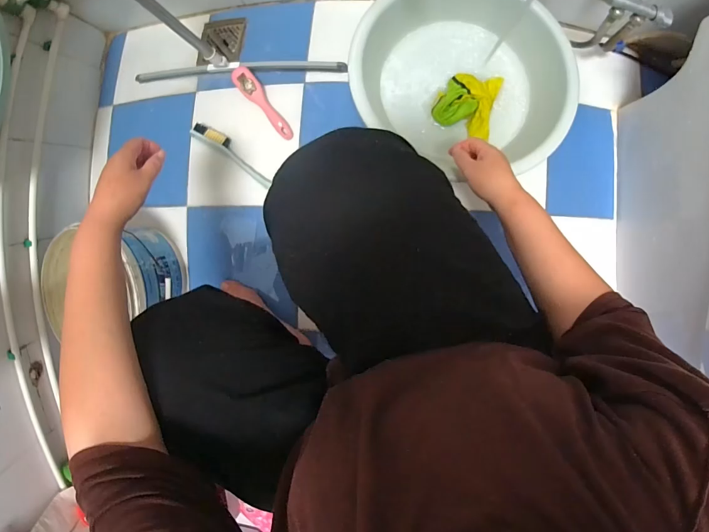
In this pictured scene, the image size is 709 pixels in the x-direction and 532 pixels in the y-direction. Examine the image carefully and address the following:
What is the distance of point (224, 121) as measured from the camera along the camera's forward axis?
0.730 metres

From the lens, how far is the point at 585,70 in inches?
25.27

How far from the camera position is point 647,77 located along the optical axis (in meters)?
0.619

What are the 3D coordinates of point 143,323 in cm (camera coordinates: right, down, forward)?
(-22.9, 6.0, 36.8)

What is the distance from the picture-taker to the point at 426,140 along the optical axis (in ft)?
2.326

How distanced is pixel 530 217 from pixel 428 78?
1.347 ft

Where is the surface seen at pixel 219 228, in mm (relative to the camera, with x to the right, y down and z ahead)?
(-284, -76, 776)

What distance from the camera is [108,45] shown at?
0.704 meters

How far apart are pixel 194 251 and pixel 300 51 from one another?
46.3 cm

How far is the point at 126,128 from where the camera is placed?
745 mm

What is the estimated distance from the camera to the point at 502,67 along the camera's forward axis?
2.140 feet

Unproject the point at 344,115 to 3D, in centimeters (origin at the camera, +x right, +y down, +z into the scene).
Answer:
(-2.5, -28.5, 70.2)

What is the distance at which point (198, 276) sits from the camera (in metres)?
0.780

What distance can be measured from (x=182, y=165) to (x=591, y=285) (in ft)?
2.531

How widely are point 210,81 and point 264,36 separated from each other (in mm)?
147

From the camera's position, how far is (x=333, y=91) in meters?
0.702
